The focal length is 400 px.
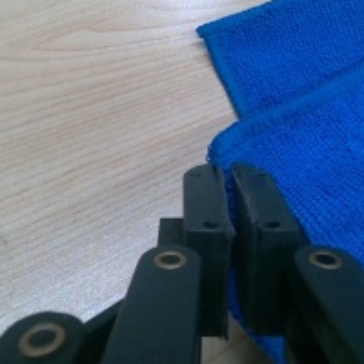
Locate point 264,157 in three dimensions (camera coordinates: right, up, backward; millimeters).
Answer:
(26, 8, -123)

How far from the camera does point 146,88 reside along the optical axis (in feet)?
0.509

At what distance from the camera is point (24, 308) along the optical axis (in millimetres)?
117

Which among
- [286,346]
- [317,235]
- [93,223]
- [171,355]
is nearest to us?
[171,355]

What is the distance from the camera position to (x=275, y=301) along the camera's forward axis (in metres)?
0.079

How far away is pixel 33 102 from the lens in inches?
5.88

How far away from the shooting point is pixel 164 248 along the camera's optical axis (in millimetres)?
75

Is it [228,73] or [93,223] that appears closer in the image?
[93,223]

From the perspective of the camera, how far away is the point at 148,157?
142 mm

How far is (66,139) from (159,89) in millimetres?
41

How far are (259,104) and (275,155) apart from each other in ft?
0.097

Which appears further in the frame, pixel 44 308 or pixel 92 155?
pixel 92 155

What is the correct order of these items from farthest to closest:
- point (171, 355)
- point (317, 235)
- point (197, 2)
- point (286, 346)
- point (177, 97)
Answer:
point (197, 2) → point (177, 97) → point (317, 235) → point (286, 346) → point (171, 355)

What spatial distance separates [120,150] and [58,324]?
0.088m

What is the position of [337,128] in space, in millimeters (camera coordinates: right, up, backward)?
(52, 18, -131)

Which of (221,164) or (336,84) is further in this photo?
(336,84)

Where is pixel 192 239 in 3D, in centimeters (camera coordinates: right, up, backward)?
(0.2, -1.1, -7.8)

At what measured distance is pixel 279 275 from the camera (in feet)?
0.253

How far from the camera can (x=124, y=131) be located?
0.478ft

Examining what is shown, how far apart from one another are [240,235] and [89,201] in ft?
0.209

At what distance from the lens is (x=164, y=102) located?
6.00 inches

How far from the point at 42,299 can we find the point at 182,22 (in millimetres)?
126

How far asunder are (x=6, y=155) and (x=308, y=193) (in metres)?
0.102
